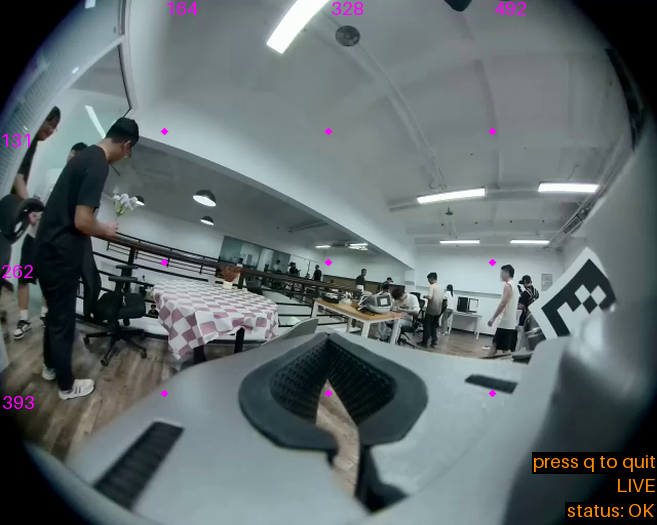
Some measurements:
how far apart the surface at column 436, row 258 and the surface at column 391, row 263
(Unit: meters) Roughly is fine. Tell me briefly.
Estimated: 1.9 m.
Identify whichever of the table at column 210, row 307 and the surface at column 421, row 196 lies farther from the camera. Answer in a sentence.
The surface at column 421, row 196 is farther.
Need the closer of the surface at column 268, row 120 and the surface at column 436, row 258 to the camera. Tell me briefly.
the surface at column 268, row 120
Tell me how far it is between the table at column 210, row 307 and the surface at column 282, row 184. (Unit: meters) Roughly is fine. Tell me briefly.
Looks like 1.9 m.
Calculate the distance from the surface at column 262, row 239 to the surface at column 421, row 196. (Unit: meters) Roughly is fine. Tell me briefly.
Approximately 5.9 m.
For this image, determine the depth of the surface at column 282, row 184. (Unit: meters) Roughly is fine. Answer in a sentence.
It's 2.1 m away.
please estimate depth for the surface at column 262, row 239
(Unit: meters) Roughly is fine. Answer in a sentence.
Its depth is about 6.3 m.
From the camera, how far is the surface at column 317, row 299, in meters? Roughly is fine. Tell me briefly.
Depth: 2.3 m.
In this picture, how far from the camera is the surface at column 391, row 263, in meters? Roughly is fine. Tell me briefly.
Approximately 6.3 m.
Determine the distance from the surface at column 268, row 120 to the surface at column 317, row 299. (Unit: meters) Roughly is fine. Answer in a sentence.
It's about 2.9 m.
